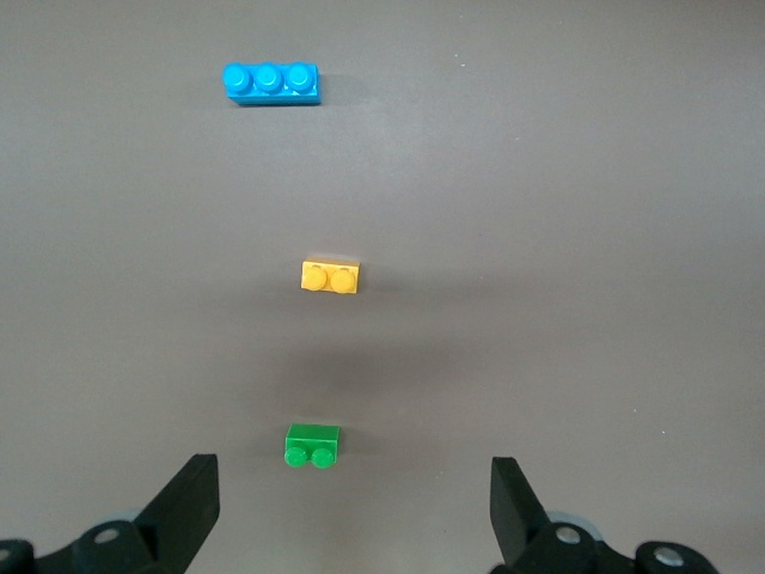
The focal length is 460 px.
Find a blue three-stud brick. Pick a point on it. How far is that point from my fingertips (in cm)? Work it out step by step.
Where the fingertips would meet: pixel (357, 467), depth ≈ 16.4 cm
Blue three-stud brick: pixel (254, 84), depth ≈ 47.3 cm
Ahead = object depth - fingertip depth = 47.3 - 16.4 = 30.9 cm
Right of the fingertips ≈ -12.5 cm
Down from the fingertips ≈ -27.6 cm
Distance = √(ahead² + right² + down²) = √(30.9² + (-12.5)² + (-27.6)²) = 43.3 cm
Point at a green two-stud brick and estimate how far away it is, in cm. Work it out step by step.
Location: (312, 443)
Edges: (286, 444), (337, 448)
Size in pixels = √((337 - 286)² + (448 - 444)²) = 51 px
Real size ≈ 6.2 cm
Distance = focal length · real size / size in pixels = 460 · 6.2 / 51 = 55.9 cm
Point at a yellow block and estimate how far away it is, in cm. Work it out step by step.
Location: (330, 275)
Edges: (303, 273), (357, 278)
Size in pixels = √((357 - 303)² + (278 - 273)²) = 54 px
Real size ≈ 6.1 cm
Distance = focal length · real size / size in pixels = 460 · 6.1 / 54 = 52.0 cm
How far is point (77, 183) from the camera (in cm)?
52.6
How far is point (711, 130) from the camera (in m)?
0.54
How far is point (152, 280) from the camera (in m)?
0.55
